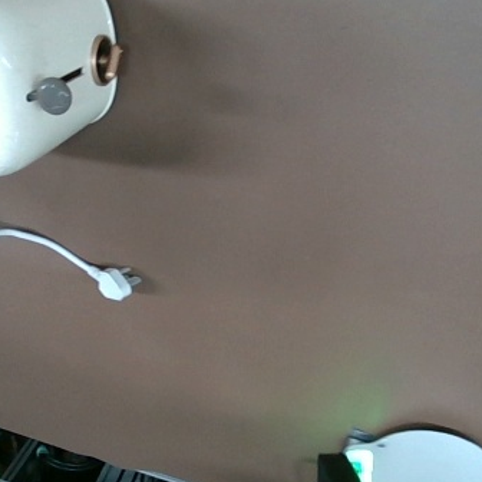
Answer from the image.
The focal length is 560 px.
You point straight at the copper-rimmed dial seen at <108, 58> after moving 3 inches left and 7 inches up.
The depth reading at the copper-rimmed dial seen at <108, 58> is 18 inches.
